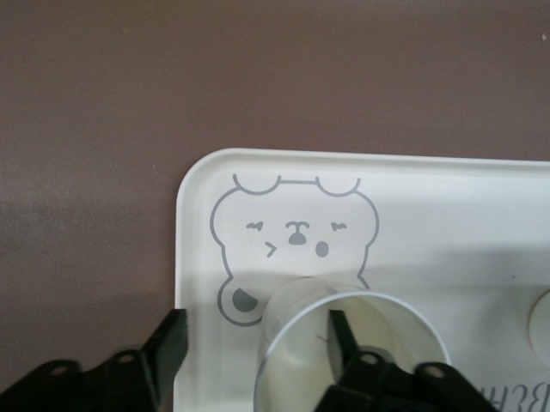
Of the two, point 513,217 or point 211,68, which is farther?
point 513,217

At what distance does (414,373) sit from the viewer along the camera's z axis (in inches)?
4.10

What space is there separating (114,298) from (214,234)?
6.7 centimetres

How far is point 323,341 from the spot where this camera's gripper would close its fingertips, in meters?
0.06

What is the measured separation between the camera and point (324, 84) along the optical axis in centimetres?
20.8

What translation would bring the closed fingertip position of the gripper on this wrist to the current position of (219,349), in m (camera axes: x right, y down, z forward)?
(-0.024, 0.020, 0.031)

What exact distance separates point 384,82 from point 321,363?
181 mm

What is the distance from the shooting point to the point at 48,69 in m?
0.19

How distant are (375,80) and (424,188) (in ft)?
0.25

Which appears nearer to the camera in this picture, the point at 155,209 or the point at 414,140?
the point at 155,209

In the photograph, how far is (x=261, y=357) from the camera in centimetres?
12.6

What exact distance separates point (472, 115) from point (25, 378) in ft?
0.87

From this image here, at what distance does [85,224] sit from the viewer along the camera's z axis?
7.45 inches

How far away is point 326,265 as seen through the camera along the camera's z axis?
8.04 inches

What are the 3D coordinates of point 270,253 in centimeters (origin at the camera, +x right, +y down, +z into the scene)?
(-0.4, 2.6, 20.0)

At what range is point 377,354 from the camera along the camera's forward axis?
114 mm

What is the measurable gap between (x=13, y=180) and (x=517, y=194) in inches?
12.24

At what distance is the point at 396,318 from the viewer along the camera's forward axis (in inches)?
6.18

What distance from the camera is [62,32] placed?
0.19m

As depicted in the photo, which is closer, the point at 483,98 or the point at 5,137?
the point at 5,137

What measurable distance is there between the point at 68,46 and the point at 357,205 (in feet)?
0.64

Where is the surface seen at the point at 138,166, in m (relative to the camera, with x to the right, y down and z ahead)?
(-0.081, -0.026, 0.194)

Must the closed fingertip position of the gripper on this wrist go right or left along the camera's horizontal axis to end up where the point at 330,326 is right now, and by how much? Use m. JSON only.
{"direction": "right", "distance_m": 0.034}

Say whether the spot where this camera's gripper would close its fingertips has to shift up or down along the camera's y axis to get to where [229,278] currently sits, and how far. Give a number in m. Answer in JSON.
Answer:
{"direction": "up", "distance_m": 0.022}

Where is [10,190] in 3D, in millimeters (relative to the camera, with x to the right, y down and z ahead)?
(-149, -11, 185)
